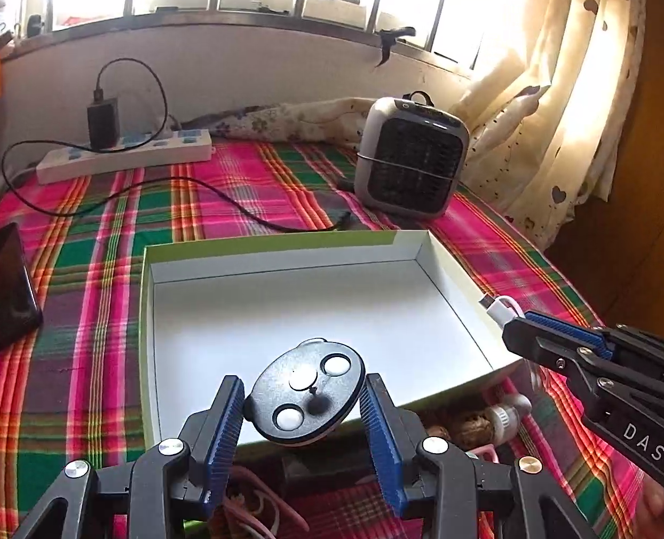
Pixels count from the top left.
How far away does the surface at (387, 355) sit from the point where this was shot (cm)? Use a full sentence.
In camera coordinates, the surface at (387, 355) has a depth of 22 cm.

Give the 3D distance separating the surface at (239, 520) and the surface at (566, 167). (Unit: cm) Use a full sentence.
The vector from the surface at (239, 520) to the surface at (566, 167) has a length of 101 cm.

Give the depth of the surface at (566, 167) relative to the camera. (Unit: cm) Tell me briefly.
The surface at (566, 167) sits 71 cm from the camera.

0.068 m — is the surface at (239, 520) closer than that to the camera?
No.

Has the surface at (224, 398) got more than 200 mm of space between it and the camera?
No.

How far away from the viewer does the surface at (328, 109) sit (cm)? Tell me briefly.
The surface at (328, 109) sits 49 cm from the camera.

